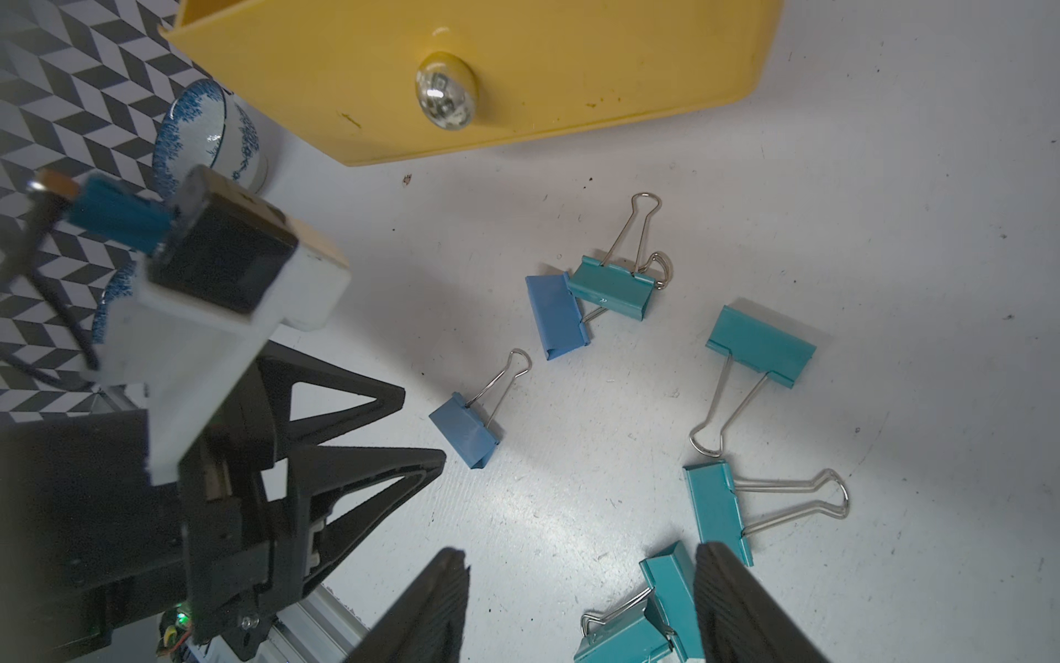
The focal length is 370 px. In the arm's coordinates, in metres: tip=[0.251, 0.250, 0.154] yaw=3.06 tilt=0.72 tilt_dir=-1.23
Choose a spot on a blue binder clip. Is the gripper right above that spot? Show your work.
Blue binder clip: at (454, 417)
Where the gripper would land: (633, 475)
Offset right in the picture ≈ -0.120 m
Offset up in the picture ≈ 0.031 m
Picture right, in the arm's axes = (cos(yaw), sin(yaw)) = (cos(3.06), sin(3.06)) = (-0.997, 0.082)
Picture up, in the arm's axes = (-sin(yaw), cos(yaw)) = (-0.082, -0.997)
Move = offset right × picture right + offset up × picture up = -0.120 × (-0.997, 0.082) + 0.031 × (-0.082, -0.997) = (0.117, -0.041) m
New position = tip + move = (0.251, 0.250) + (0.117, -0.041) = (0.368, 0.209) m
Length of the move = √(0.117² + (-0.041)²) = 0.124 m
Lined up (within 0.02 m)? 0.124 ≥ 0.02, so no
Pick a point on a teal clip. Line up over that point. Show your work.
Teal clip: at (745, 339)
Where the gripper would land: (633, 475)
Offset right in the picture ≈ 0.064 m
Offset up in the picture ≈ 0.072 m
Picture right, in the arm's axes = (cos(yaw), sin(yaw)) = (cos(3.06), sin(3.06)) = (-0.997, 0.082)
Picture up, in the arm's axes = (-sin(yaw), cos(yaw)) = (-0.082, -0.997)
Move = offset right × picture right + offset up × picture up = 0.064 × (-0.997, 0.082) + 0.072 × (-0.082, -0.997) = (-0.070, -0.067) m
New position = tip + move = (0.251, 0.250) + (-0.070, -0.067) = (0.181, 0.183) m
Length of the move = √((-0.070)² + (-0.067)²) = 0.097 m
Lined up already (within 0.02 m)? 0.097 ≥ 0.02, so no
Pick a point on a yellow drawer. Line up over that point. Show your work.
Yellow drawer: at (576, 65)
Where the gripper would land: (633, 475)
Offset right in the picture ≈ 0.002 m
Offset up in the picture ≈ 0.143 m
Picture right, in the arm's axes = (cos(yaw), sin(yaw)) = (cos(3.06), sin(3.06)) = (-0.997, 0.082)
Picture up, in the arm's axes = (-sin(yaw), cos(yaw)) = (-0.082, -0.997)
Move = offset right × picture right + offset up × picture up = 0.002 × (-0.997, 0.082) + 0.143 × (-0.082, -0.997) = (-0.014, -0.142) m
New position = tip + move = (0.251, 0.250) + (-0.014, -0.142) = (0.237, 0.108) m
Length of the move = √((-0.014)² + (-0.142)²) = 0.143 m
Lined up already (within 0.02 m)? 0.143 ≥ 0.02, so no
